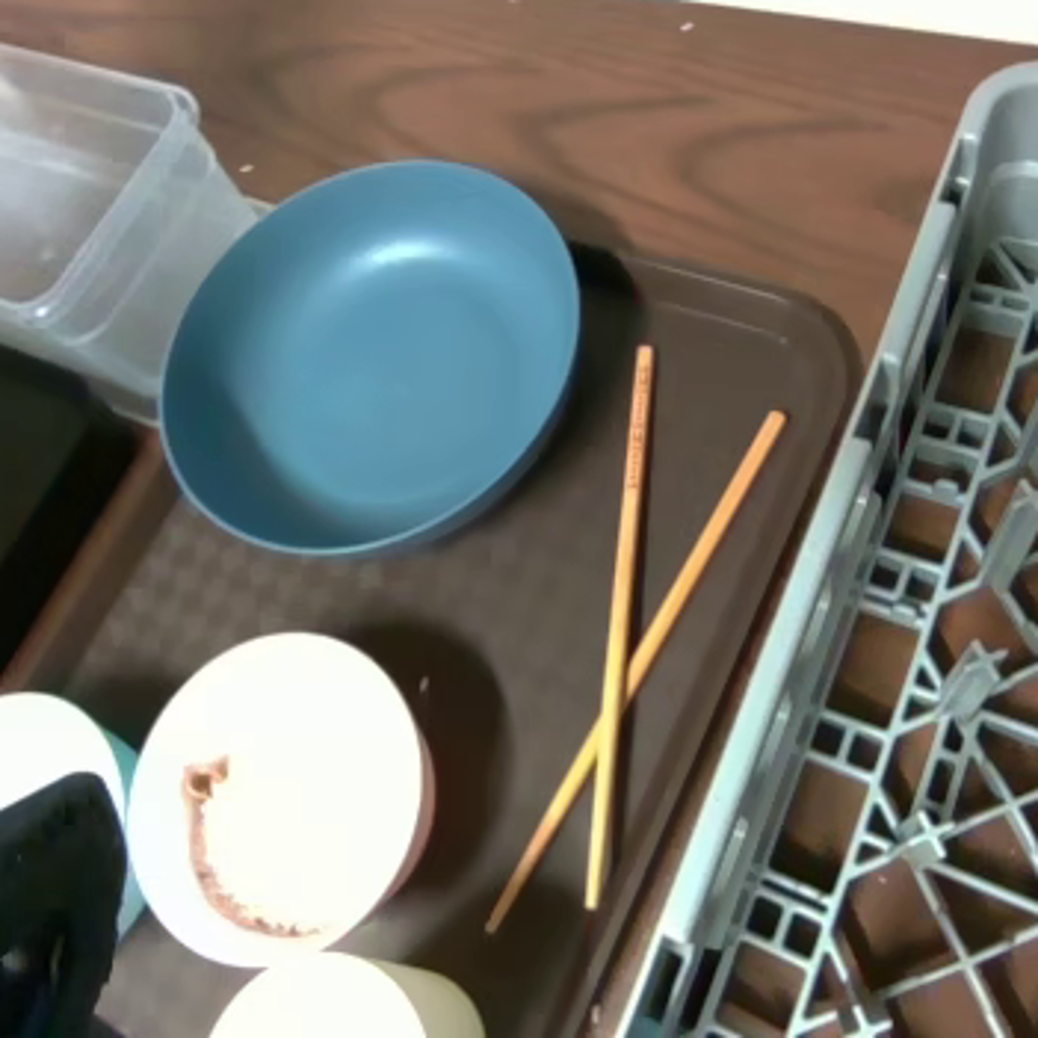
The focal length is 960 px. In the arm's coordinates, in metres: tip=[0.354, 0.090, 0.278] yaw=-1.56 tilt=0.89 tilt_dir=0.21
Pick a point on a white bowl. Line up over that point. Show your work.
White bowl: pixel (294, 702)
Where the gripper would land: (764, 920)
Offset right in the image ≈ -0.187 m
Offset up in the image ≈ 0.083 m
Image right, in the arm's axes = (cos(yaw), sin(yaw)) = (cos(-1.56), sin(-1.56)) = (0.011, -1.000)
Image up, in the arm's axes = (-sin(yaw), cos(yaw)) = (1.000, 0.011)
Move = offset right * image right + offset up * image up = -0.187 * (0.011, -1.000) + 0.083 * (1.000, 0.011) = (0.081, 0.188) m
Goal = tip + move = (0.354, 0.090) + (0.081, 0.188) = (0.435, 0.278) m
Distance to move = sqrt(0.081^2 + 0.188^2) = 0.205 m
Lined up before the move (within 0.02 m)? 0.205 >= 0.02, so no
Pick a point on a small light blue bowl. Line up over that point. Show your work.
Small light blue bowl: pixel (380, 332)
Where the gripper would land: (764, 920)
Offset right in the image ≈ -0.172 m
Offset up in the image ≈ 0.272 m
Image right, in the arm's axes = (cos(yaw), sin(yaw)) = (cos(-1.56), sin(-1.56)) = (0.011, -1.000)
Image up, in the arm's axes = (-sin(yaw), cos(yaw)) = (1.000, 0.011)
Move = offset right * image right + offset up * image up = -0.172 * (0.011, -1.000) + 0.272 * (1.000, 0.011) = (0.270, 0.175) m
Goal = tip + move = (0.354, 0.090) + (0.270, 0.175) = (0.624, 0.265) m
Distance to move = sqrt(0.270^2 + 0.175^2) = 0.322 m
Lined up before the move (within 0.02 m)? 0.322 >= 0.02, so no
